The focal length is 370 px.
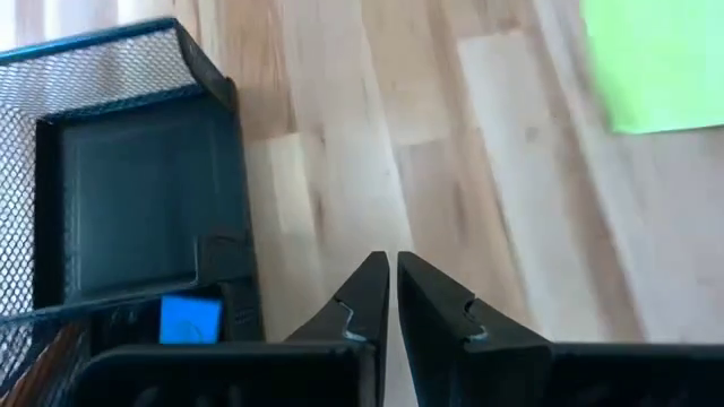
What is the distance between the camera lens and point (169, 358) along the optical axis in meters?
0.034

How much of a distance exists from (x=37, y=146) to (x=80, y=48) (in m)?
0.087

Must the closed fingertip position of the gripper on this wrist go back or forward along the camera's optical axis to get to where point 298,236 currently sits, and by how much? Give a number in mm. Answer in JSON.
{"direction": "forward", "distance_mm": 73}

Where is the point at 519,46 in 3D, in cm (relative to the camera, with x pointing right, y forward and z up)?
(8.2, 19.3, 8.5)

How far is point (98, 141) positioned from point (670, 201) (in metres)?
0.295

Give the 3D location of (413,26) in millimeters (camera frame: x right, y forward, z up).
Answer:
(27, 200, 99)

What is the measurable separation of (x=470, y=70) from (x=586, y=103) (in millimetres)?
61

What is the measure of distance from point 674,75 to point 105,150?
0.300 metres

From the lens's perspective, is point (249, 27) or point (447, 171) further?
point (249, 27)

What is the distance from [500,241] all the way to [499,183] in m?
0.028

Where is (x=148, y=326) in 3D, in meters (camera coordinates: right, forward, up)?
(-0.101, 0.171, -0.056)

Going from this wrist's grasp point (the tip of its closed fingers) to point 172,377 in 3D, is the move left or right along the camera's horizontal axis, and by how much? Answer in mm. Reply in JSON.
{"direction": "left", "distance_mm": 28}

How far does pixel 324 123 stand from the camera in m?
0.193

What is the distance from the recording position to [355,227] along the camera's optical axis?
7.15 inches

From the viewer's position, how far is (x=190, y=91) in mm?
199

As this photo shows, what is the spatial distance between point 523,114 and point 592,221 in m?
0.062

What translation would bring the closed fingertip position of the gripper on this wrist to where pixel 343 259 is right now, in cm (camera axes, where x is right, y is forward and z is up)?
(-2.0, 7.0, -0.7)

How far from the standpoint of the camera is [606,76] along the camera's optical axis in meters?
0.185

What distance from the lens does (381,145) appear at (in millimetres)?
189

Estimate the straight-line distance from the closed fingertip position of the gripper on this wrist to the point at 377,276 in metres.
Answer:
0.025

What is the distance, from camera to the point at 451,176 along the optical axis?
183 mm

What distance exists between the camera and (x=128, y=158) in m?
0.197

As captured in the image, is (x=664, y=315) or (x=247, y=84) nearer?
(x=664, y=315)

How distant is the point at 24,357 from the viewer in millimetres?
173
